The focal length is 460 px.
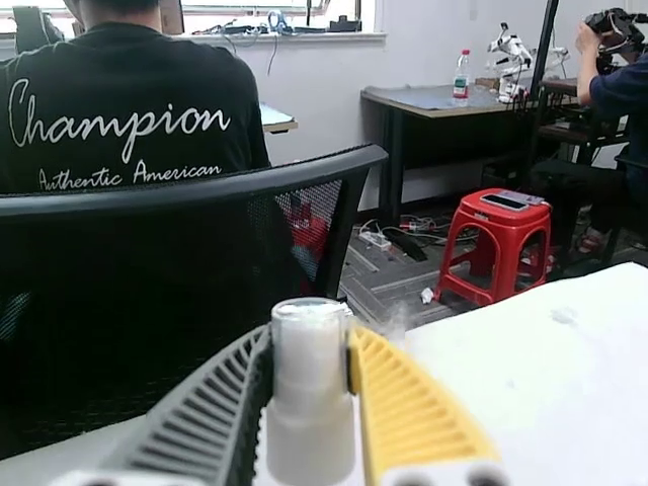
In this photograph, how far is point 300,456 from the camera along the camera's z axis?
0.122m

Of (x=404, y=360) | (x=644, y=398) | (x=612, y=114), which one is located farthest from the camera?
(x=612, y=114)

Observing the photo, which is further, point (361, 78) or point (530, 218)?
point (361, 78)

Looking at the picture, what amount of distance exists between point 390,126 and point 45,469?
1.937 m

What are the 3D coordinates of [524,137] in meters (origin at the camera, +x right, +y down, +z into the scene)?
(0.811, -0.435, 1.857)

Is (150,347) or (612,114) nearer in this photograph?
(150,347)

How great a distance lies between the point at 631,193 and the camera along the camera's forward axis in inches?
55.52

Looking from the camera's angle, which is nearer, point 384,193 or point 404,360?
point 404,360

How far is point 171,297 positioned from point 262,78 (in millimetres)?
1593

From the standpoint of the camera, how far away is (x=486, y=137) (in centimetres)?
231.5

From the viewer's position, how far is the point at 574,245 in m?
1.825

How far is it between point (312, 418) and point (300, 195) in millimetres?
376

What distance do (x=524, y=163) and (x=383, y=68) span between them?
0.771 meters

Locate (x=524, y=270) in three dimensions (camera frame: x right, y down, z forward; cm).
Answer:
(75.9, 9.9, 173.6)

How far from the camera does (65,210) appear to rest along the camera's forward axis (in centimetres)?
34.7

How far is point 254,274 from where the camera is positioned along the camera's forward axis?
55.2 centimetres

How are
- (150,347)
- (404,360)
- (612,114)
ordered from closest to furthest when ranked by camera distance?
(404,360), (150,347), (612,114)

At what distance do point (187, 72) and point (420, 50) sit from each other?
1757 millimetres

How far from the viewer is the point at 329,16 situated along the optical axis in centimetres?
208.2

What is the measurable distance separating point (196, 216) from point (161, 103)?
12.51 inches

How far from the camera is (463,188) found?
2530 mm

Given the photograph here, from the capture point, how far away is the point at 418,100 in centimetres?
188.6

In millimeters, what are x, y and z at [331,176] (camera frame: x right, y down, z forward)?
(7, -66, 445)
